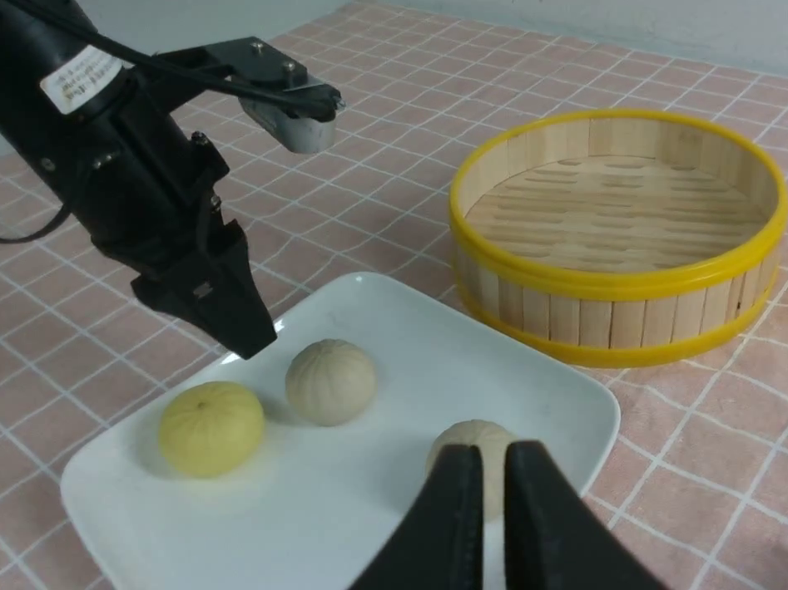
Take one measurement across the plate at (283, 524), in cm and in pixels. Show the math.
Physical span: about 26.4 cm
Edges: (81, 537), (541, 354)
Apparent span = sqrt((541 - 81)^2 + (537 - 354)^2) = 495 px
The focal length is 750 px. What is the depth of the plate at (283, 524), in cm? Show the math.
Distance = focal length * physical span / apparent span = 750 * 26.4 / 495 = 40.0 cm
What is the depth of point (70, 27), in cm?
27.2
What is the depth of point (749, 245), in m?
0.441
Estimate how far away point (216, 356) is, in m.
0.508
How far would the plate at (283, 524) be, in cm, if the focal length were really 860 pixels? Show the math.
Distance = focal length * physical span / apparent span = 860 * 26.4 / 495 = 45.9 cm
